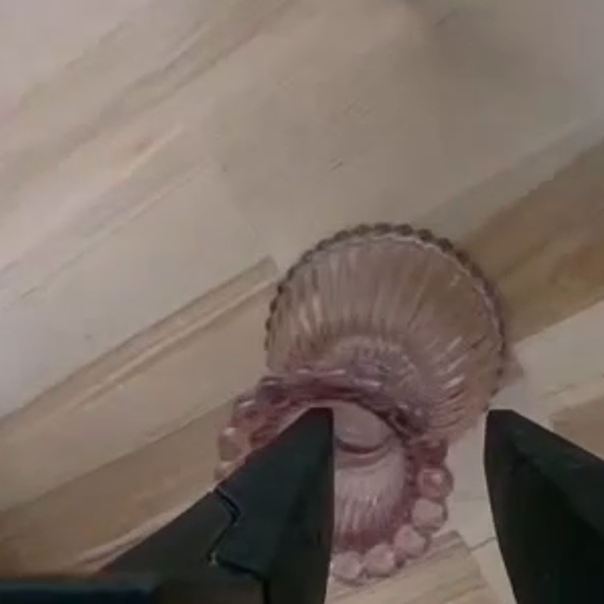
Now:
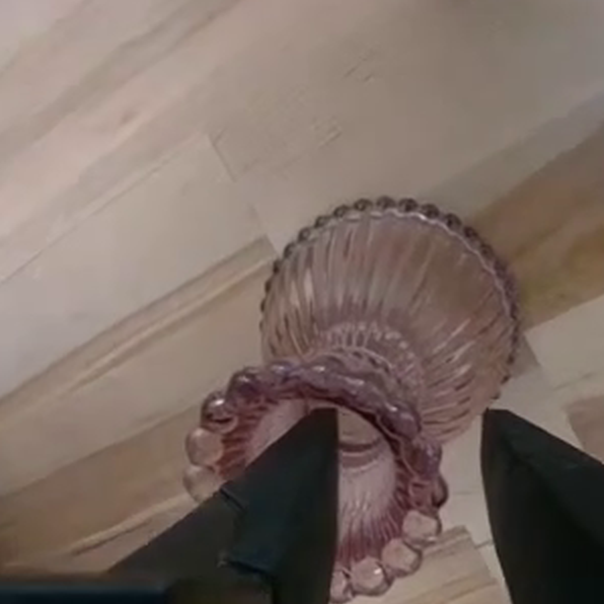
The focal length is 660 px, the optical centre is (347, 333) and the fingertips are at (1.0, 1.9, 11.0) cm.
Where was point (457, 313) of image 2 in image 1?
[451, 329]
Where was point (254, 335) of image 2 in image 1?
[259, 352]
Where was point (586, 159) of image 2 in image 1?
[565, 187]
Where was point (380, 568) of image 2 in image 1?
[392, 552]
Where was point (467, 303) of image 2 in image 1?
[460, 319]
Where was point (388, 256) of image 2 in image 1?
[388, 277]
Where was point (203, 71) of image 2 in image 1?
[213, 106]
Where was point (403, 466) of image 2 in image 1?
[412, 459]
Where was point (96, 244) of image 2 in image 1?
[107, 265]
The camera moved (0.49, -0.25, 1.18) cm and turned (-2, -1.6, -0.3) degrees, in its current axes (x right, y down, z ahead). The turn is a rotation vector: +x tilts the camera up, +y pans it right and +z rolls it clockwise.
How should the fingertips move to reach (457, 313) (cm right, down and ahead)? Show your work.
Same point in image 1: (451, 329)
Lens distortion: small, but there's too little parallax to triangulate reliably
Estimated depth ≈ 15.1 cm
Right of the camera = (x - centre x) * depth / focal length = (457 - 347) * 15.1 / 660 = 2.5 cm
Down from the camera = (y - centre y) * depth / focal length = (313 - 333) * 15.1 / 660 = -0.5 cm
Offset = (right, down, depth) - fingertips = (2.5, -0.5, 15.1) - (1.0, 1.9, 11.0) = (1.5, -2.4, 4.1) cm
Would the fingertips close on that exact spot? no
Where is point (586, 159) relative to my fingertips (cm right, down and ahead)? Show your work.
Same point in image 1: (565, 187)
Lens distortion: small
Corrected for the turn = (565, 187) rotated by (2, 1.6, 0.3) degrees = (588, 162)
Parallax in y = 162 - 159 = 3 px, too small to triangulate
Estimated depth ≈ 15.6 cm
Right of the camera = (x - centre x) * depth / focal length = (586 - 347) * 15.6 / 660 = 5.6 cm
Down from the camera = (y - centre y) * depth / focal length = (159 - 333) * 15.6 / 660 = -4.1 cm
Offset = (right, down, depth) - fingertips = (5.6, -4.1, 15.6) - (1.0, 1.9, 11.0) = (4.6, -6.0, 4.6) cm
Would the fingertips close on that exact spot? no
